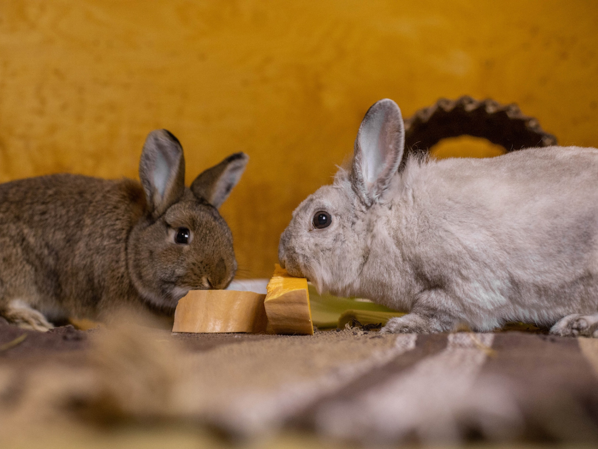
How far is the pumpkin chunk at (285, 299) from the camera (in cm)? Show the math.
Edges: (278, 264), (284, 334)
True span ≈ 5.5 cm
Span in the image = √((284 − 278)² + (334 − 264)²) = 70 px
Focal length ≈ 910 px
Distance from the camera = focal length × true span / span in the image = 910 × 5.5 / 70 = 71.5 cm
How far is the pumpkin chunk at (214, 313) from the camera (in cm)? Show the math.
Edges: (174, 312), (266, 312)
True span ≈ 7.4 cm
Span in the image = 266 − 174 = 92 px
Distance from the camera = focal length × true span / span in the image = 910 × 7.4 / 92 = 73.2 cm
